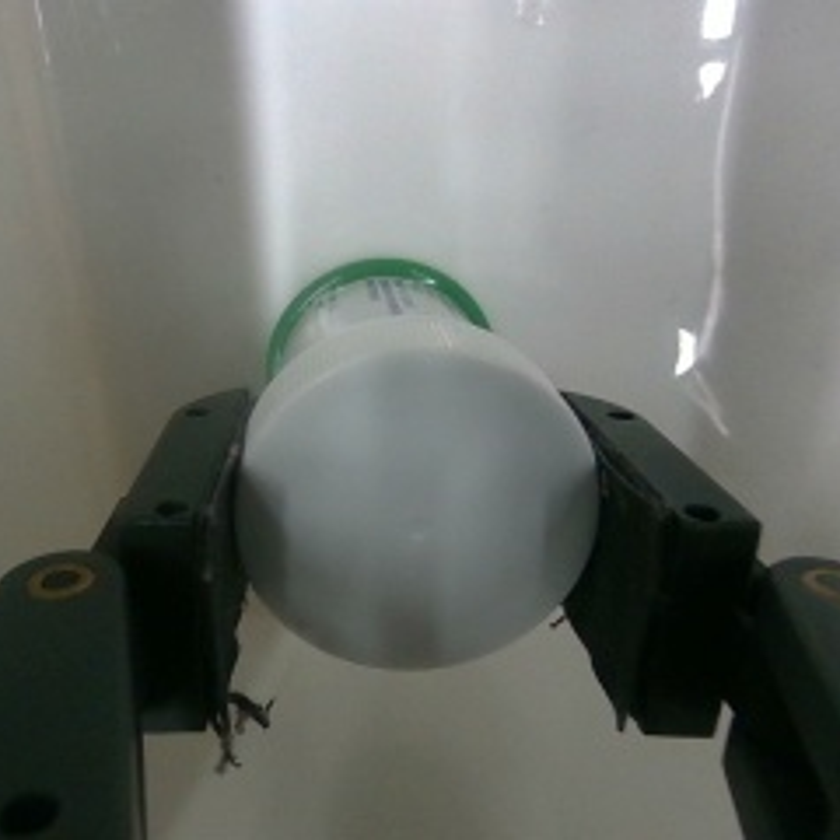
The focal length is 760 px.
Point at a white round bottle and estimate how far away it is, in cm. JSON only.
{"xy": [407, 516], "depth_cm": 8.2}
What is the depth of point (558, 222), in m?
0.129
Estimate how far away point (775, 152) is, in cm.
12.3
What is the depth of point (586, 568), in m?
0.089
